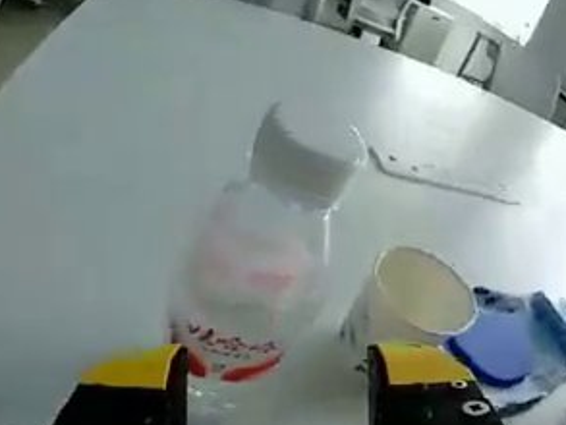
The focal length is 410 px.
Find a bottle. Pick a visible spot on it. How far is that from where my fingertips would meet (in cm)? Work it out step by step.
Where the fingertips would meet: at (270, 328), depth: about 12.4 cm
Bottle: at (252, 284), depth: about 12.8 cm
Ahead = object depth - fingertip depth = 12.8 - 12.4 = 0.4 cm
Right of the fingertips: about -0.6 cm
Down from the fingertips: about -1.4 cm
Total distance = sqrt(ahead^2 + right^2 + down^2) = sqrt(0.4^2 + (-0.6)^2 + (-1.4)^2) = 1.6 cm
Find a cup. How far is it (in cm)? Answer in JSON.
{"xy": [410, 288], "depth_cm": 23.9}
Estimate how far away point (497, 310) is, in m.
0.34
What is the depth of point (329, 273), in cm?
32.2
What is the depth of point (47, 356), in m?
0.19
